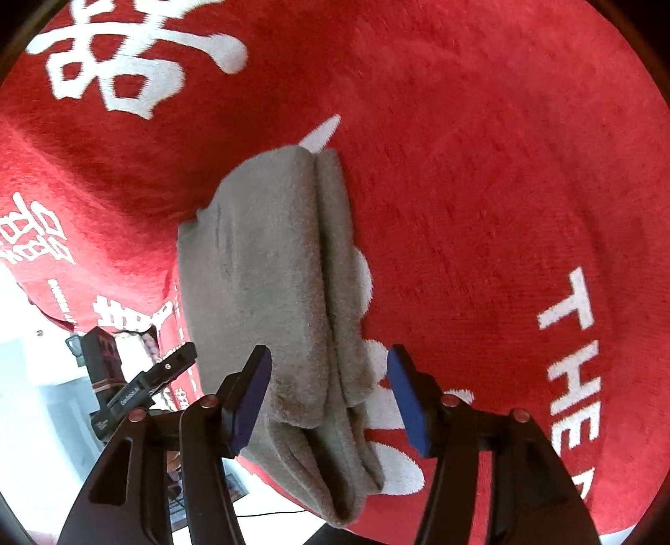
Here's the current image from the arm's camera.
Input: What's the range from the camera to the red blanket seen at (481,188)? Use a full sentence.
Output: The depth of the red blanket seen at (481,188) is 4.4 in.
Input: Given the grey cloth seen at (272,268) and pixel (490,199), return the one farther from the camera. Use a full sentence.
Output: Of the pair the grey cloth seen at (272,268) and pixel (490,199), the one farther out is the grey cloth seen at (272,268).
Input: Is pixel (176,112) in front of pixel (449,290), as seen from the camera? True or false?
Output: false
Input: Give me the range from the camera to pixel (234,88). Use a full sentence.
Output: Measured from the camera, pixel (234,88) is 6.9 in away.
